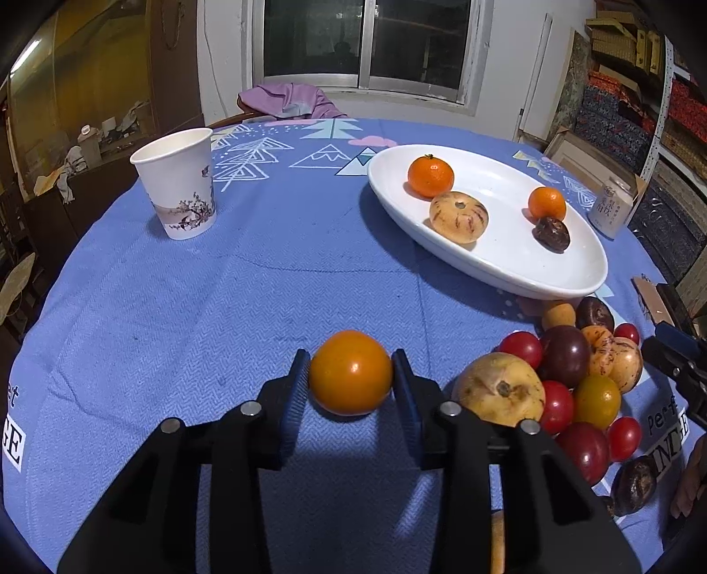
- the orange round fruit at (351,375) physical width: 3.5 cm
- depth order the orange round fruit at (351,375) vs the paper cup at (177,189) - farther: The paper cup
